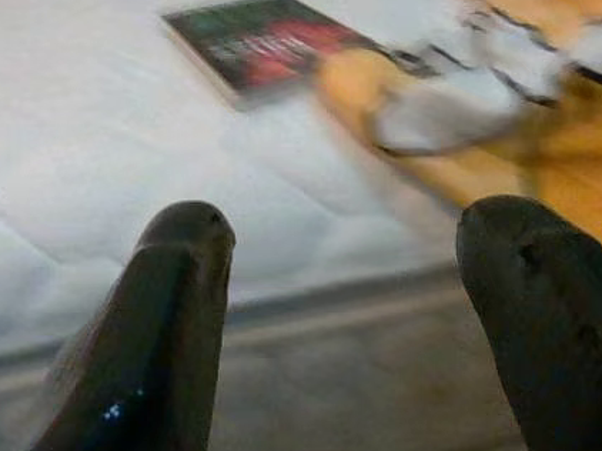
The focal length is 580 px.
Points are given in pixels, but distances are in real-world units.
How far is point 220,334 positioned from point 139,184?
31.2 centimetres

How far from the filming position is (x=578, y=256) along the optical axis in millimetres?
76

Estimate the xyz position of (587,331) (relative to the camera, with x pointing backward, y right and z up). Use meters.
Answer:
(-0.066, 0.033, -0.012)

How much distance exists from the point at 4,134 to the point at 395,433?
380 mm

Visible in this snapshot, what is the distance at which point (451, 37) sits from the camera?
1.466ft

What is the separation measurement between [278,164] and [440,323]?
15.7 cm

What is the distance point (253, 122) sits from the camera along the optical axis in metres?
0.422

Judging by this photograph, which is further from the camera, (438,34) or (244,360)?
(438,34)

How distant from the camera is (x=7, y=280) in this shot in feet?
1.150

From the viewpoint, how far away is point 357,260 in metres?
0.374

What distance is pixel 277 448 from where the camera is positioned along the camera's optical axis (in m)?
0.447

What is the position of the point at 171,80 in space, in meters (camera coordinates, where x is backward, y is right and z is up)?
(-0.468, -0.106, 0.119)

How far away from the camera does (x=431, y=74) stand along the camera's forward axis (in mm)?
413

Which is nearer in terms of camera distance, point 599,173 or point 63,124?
point 599,173

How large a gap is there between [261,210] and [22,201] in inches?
6.19

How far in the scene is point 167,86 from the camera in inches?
18.20

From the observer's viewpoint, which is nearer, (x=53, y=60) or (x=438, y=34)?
(x=438, y=34)

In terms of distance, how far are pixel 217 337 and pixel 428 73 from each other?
361 millimetres

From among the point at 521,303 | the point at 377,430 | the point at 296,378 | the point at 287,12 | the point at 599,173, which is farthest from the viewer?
the point at 287,12

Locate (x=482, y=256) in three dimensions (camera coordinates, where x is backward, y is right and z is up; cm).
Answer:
(-9.5, 3.0, -0.5)

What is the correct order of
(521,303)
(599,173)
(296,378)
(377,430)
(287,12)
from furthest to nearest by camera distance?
(287,12), (377,430), (296,378), (599,173), (521,303)

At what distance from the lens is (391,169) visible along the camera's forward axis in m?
0.389

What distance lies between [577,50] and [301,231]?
0.213 metres
